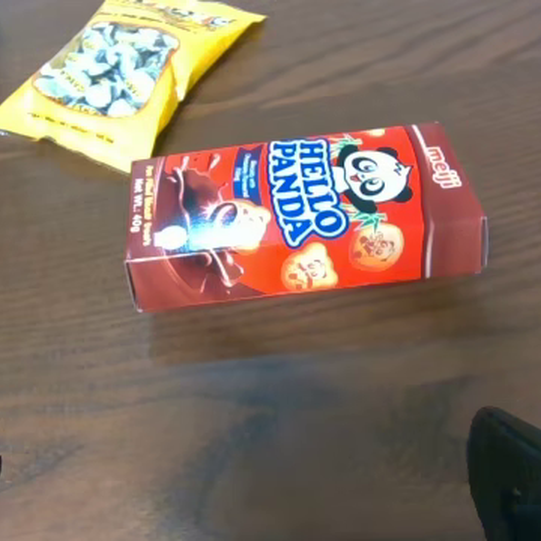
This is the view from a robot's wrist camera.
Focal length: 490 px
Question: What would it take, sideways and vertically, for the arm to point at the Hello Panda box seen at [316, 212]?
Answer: Right: 3.6 centimeters, up: 1.1 centimeters

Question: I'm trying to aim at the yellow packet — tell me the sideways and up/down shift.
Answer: Left: 7.4 centimeters, up: 4.2 centimeters

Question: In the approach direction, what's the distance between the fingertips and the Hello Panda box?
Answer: About 11.2 centimeters

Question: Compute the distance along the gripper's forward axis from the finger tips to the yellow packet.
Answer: About 22.1 centimeters

